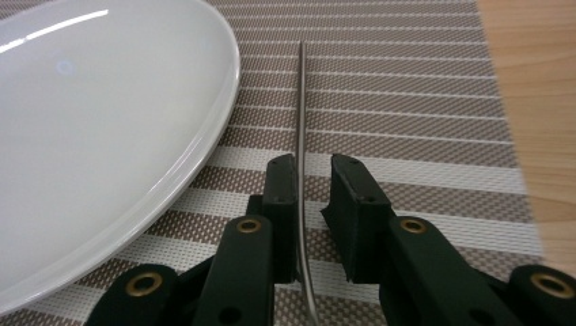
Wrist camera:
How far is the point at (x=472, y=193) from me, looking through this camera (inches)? 4.4 inches
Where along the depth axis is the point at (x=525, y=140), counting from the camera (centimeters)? 12.0 centimeters
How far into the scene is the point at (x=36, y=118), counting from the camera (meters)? 0.160 meters
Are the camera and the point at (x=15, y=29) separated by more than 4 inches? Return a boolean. true
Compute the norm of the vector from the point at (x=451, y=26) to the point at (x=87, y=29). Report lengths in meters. 0.226 meters
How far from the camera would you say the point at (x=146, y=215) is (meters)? 0.104 meters
